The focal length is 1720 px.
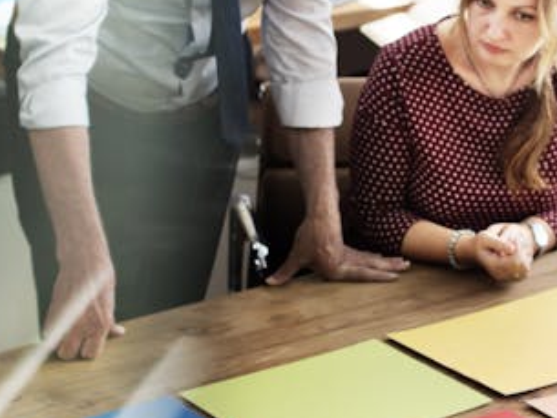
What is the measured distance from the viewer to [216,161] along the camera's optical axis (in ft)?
8.39

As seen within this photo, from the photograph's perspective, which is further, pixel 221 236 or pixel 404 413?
pixel 221 236

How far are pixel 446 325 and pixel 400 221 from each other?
0.28 meters

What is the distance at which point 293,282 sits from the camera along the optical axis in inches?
92.2

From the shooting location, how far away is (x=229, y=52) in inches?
95.2

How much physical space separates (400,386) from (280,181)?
1.89 feet

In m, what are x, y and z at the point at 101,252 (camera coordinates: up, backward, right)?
(-0.05, -2.15, -0.22)

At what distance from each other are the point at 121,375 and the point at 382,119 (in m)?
0.66

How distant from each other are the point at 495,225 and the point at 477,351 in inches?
13.6

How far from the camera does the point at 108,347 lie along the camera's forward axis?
6.90ft

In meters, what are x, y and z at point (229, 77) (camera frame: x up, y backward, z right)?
(0.19, -2.45, -0.07)

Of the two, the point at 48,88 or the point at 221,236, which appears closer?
the point at 48,88

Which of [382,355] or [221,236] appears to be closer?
[382,355]

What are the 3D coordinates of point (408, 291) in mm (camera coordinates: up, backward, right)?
(-111, -2312, 175)

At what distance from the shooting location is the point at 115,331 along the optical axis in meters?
2.13

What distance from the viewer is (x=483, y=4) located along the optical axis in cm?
250

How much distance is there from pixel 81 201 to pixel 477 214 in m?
0.64

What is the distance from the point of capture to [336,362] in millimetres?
2102

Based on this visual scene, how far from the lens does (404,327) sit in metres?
2.20

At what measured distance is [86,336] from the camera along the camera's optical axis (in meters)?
2.09

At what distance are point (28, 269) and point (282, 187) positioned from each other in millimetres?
579
